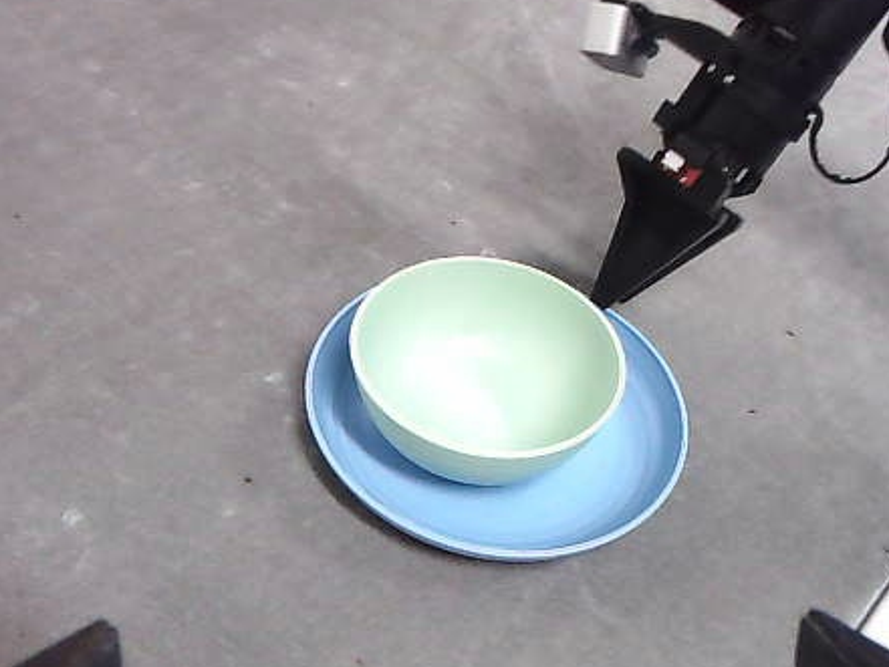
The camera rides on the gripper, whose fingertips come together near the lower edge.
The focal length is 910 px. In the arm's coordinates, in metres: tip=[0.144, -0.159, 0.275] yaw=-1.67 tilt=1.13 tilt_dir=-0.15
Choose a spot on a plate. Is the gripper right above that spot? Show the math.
Plate: at (609, 492)
Spot straight below the gripper: below the image
Offset right in the image ~ 0.098 m
Offset up in the image ~ 0.230 m
Image right, in the arm's axes = (cos(yaw), sin(yaw)) = (cos(-1.67), sin(-1.67)) = (-0.099, -0.995)
Image up, in the arm's axes = (-sin(yaw), cos(yaw)) = (0.995, -0.099)
Move = offset right * image right + offset up * image up = 0.098 * (-0.099, -0.995) + 0.230 * (0.995, -0.099) = (0.219, -0.120) m
Target = tip + move = (0.144, -0.159) + (0.219, -0.120) = (0.363, -0.279) m
Distance to move = sqrt(0.219**2 + (-0.120)**2) = 0.250 m
Lined up (within 0.02 m)? 0.250 >= 0.02, so no
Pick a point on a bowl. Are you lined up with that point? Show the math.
Bowl: at (488, 365)
Spot straight below the gripper: below the image
Offset right in the image ~ 0.038 m
Offset up in the image ~ 0.316 m
Image right, in the arm's axes = (cos(yaw), sin(yaw)) = (cos(-1.67), sin(-1.67)) = (-0.099, -0.995)
Image up, in the arm's axes = (-sin(yaw), cos(yaw)) = (0.995, -0.099)
Move = offset right * image right + offset up * image up = 0.038 * (-0.099, -0.995) + 0.316 * (0.995, -0.099) = (0.311, -0.069) m
Target = tip + move = (0.144, -0.159) + (0.311, -0.069) = (0.455, -0.228) m
Distance to move = sqrt(0.311**2 + (-0.069)**2) = 0.319 m
Lined up (within 0.02 m)? 0.319 >= 0.02, so no
